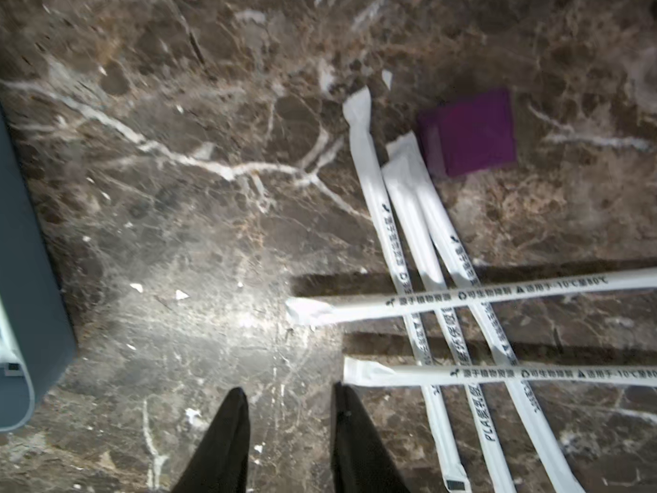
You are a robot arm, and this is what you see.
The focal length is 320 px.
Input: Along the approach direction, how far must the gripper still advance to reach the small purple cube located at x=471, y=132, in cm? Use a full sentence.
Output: Depth-wise, along the approach, the small purple cube located at x=471, y=132 lies in front of the fingers by 7.3 cm.
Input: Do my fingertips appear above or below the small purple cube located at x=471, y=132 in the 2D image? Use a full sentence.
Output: The fingertips appear below the small purple cube located at x=471, y=132 in the 2D image.
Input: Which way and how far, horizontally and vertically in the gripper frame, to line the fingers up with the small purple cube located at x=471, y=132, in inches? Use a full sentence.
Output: Aligning the claw with the small purple cube located at x=471, y=132 in the gripper frame takes 3.0 in to the right and 2.3 in up.
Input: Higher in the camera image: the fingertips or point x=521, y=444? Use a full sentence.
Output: The fingertips are higher in the camera image.
